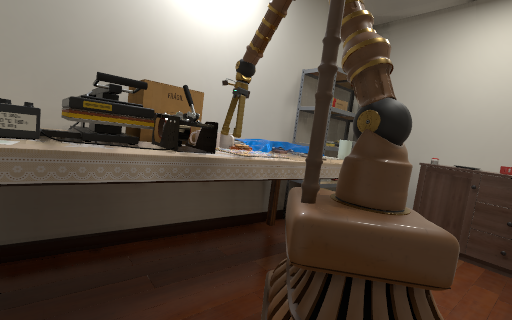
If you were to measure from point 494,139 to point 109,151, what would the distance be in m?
3.143

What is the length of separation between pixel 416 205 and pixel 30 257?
10.028ft

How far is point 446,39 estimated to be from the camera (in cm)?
274.8

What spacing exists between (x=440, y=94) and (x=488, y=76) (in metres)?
0.397

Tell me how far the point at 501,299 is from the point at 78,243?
2758 millimetres

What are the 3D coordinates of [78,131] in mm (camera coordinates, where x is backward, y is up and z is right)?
(-1046, 115, -714)

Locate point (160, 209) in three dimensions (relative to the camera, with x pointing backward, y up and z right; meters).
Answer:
(-1.962, -0.373, -0.720)

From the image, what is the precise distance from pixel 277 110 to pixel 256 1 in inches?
37.59

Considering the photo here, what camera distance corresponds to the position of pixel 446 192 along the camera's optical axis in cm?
237.0

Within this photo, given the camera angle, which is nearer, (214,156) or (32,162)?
(32,162)

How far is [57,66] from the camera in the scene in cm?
145.7

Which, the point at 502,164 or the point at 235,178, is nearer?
the point at 235,178

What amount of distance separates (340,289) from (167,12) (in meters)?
1.935

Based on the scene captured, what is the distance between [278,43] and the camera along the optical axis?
8.026 ft

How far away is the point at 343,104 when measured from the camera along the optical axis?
2714 mm

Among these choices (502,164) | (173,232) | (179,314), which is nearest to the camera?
(179,314)

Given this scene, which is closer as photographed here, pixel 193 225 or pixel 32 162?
pixel 32 162

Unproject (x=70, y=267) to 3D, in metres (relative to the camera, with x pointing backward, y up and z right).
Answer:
(-1.464, -0.605, -1.044)

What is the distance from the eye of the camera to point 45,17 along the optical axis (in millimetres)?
1395

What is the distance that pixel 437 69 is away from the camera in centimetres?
280.1

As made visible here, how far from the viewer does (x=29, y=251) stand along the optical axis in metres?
1.492

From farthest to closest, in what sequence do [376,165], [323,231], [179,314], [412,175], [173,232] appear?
[412,175]
[173,232]
[179,314]
[376,165]
[323,231]

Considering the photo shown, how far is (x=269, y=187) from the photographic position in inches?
104.73
